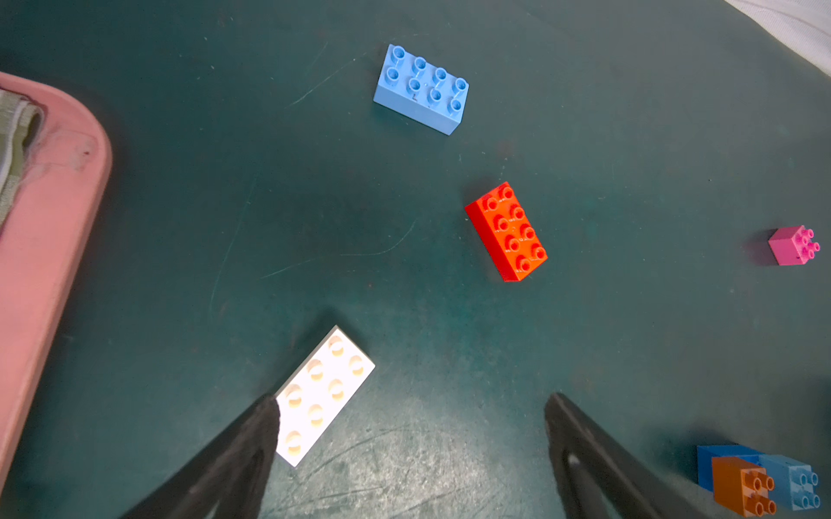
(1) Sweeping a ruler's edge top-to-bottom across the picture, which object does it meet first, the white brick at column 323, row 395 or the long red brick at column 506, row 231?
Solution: the long red brick
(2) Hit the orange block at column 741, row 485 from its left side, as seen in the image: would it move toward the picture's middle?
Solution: no
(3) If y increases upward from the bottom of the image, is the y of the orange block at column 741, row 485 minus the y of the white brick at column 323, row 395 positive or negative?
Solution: negative
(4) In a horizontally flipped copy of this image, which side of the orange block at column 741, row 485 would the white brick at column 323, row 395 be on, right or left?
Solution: right
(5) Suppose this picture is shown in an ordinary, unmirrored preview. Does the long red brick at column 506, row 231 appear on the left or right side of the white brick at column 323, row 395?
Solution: right
